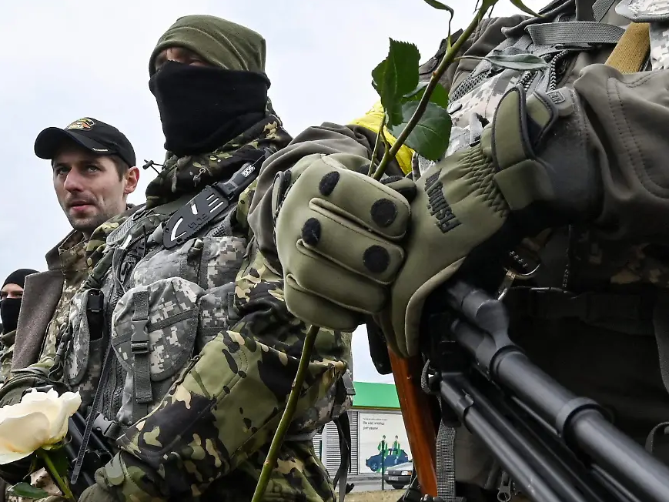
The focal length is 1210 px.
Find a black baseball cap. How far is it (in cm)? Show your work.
Location: (85, 140)
Edge pixels: (36, 137), (131, 142)
Span in pixels = √((131 - 36)² + (142 - 137)²) = 95 px
Actual span ≈ 24.9 cm
Depth = focal length × actual span / span in pixels = 1210 × 24.9 / 95 = 317.1 cm
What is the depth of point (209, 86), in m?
2.675
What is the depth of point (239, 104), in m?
2.701
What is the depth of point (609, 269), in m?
1.466
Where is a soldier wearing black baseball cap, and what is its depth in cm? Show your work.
Location: (88, 170)
Edge pixels: (72, 121), (106, 222)
Span in pixels = √((106 - 72)² + (222 - 121)²) = 107 px
Actual span ≈ 28.1 cm
Depth = focal length × actual span / span in pixels = 1210 × 28.1 / 107 = 317.8 cm
